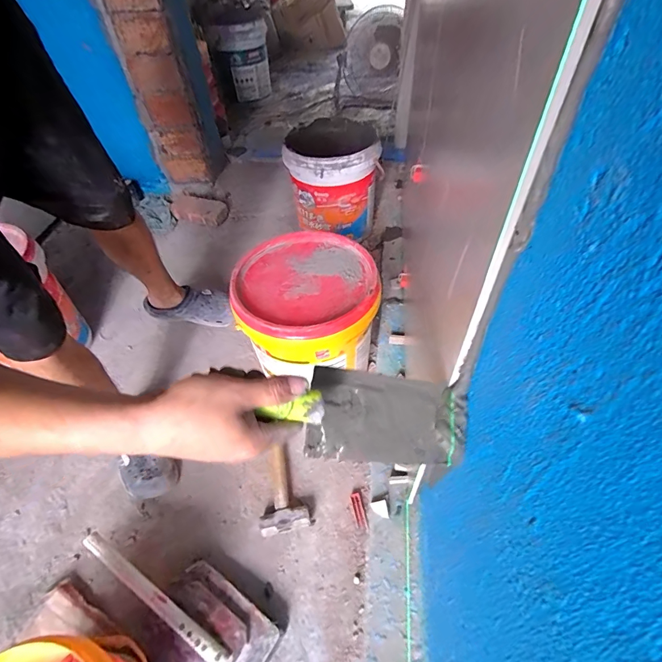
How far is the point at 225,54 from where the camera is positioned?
6.372 ft

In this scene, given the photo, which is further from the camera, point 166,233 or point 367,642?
point 166,233

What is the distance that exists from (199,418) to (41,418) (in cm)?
10.6

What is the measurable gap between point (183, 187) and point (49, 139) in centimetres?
114.1

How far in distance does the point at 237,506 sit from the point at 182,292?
58.7 cm

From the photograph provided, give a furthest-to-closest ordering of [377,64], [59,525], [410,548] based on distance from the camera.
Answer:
[377,64] → [59,525] → [410,548]

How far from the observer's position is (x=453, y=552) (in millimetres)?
472

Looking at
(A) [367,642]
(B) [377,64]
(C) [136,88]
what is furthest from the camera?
(B) [377,64]

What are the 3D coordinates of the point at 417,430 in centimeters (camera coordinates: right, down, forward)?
(9.5, 10.9, 41.9)

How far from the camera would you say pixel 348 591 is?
736 mm

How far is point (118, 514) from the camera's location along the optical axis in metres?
0.848

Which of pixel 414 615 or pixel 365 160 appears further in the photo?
pixel 365 160

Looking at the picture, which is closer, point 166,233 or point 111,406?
point 111,406

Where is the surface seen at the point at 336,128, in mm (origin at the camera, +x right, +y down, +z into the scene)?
(20, -691, 1308)

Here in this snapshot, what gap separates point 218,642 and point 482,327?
67.7 cm

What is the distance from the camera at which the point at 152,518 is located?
847 millimetres

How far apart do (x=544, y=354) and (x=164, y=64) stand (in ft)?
5.175

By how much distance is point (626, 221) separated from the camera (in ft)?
0.582

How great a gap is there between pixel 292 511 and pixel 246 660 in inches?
9.58

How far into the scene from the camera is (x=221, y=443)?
0.293m

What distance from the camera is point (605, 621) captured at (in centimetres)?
17.6

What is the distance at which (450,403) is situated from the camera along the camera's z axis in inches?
16.86

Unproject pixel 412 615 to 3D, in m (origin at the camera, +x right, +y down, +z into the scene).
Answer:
(0.144, 0.503, 0.678)
